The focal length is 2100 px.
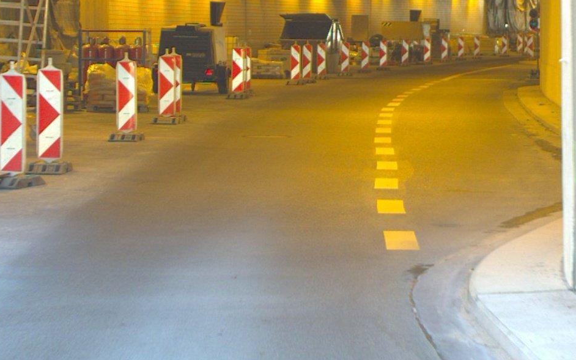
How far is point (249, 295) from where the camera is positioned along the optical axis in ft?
43.4

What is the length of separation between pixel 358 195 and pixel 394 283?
7377mm

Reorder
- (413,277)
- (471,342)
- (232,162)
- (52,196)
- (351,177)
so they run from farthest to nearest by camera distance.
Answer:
(232,162) > (351,177) > (52,196) > (413,277) > (471,342)

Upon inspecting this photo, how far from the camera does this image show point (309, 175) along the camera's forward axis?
943 inches

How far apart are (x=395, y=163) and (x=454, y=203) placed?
230 inches

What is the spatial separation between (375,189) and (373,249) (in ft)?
19.6

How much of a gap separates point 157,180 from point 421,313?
10651 millimetres

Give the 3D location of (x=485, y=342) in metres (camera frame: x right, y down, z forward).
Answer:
(1.06, 0.87, 11.37)

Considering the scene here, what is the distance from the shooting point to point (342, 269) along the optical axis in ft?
48.5

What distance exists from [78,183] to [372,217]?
447 centimetres

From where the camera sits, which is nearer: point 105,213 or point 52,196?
point 105,213

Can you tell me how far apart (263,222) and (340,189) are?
3.85 meters

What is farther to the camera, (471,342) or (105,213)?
(105,213)

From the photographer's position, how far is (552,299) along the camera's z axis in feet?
40.5

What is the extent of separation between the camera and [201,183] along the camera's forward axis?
22.4 m

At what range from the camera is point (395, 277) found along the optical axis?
14349 millimetres

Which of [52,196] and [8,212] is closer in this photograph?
[8,212]

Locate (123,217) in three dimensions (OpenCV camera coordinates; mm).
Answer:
(-1461, 327, 18541)

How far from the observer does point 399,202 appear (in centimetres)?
2047

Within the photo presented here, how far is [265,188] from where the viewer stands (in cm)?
2213

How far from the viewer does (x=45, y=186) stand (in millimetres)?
21847

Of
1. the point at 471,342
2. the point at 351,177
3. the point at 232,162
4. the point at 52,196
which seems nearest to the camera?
the point at 471,342

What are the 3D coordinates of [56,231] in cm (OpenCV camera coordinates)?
(-190, 43, 1717)
